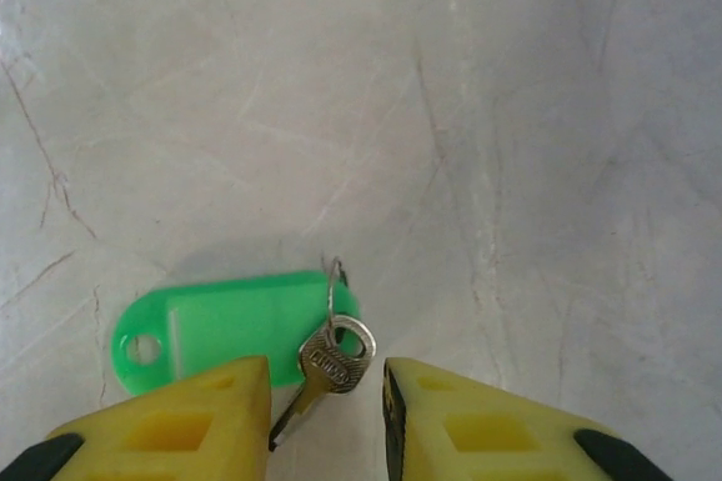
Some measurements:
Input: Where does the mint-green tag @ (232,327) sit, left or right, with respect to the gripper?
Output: left
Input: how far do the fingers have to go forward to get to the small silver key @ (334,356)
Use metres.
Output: 0.005 m
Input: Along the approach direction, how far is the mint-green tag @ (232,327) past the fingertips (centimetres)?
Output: 0.6 cm
